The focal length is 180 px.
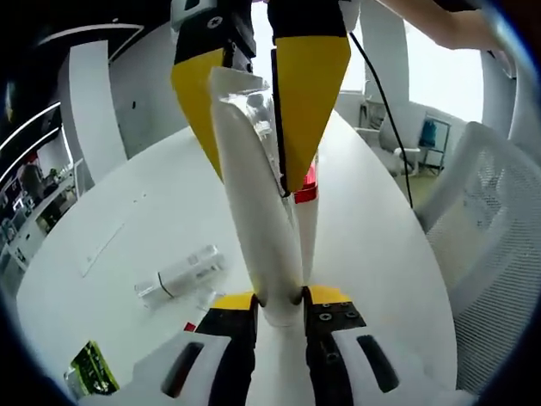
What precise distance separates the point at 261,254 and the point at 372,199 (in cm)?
28.9

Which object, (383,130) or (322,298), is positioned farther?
(383,130)

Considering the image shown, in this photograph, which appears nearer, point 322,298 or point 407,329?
point 322,298

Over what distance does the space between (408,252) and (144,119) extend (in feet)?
10.964

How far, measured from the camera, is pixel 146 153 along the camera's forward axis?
79.6cm

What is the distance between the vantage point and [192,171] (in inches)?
18.64

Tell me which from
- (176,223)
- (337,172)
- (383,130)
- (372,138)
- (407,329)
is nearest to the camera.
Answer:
(407,329)

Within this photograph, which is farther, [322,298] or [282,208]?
[322,298]

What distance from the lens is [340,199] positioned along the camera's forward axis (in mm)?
300

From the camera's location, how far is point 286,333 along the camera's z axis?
0.140 metres

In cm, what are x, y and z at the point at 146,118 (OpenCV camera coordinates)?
(-199.7, -136.1, 220.5)

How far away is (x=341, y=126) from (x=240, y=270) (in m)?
0.801

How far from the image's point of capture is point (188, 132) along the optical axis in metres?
1.016

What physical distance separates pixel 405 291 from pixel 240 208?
0.210 meters

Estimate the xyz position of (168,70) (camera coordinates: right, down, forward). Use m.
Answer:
(-1.480, -1.905, 1.787)

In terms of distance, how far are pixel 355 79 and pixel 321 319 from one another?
2.399 m

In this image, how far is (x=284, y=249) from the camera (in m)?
0.069

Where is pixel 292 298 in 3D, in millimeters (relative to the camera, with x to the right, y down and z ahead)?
(13, 54, 94)

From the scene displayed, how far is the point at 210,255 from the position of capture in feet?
0.637

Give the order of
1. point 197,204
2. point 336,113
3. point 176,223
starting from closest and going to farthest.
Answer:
1. point 176,223
2. point 197,204
3. point 336,113

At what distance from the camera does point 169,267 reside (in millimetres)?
181

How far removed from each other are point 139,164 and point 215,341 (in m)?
0.847

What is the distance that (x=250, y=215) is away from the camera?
0.188ft
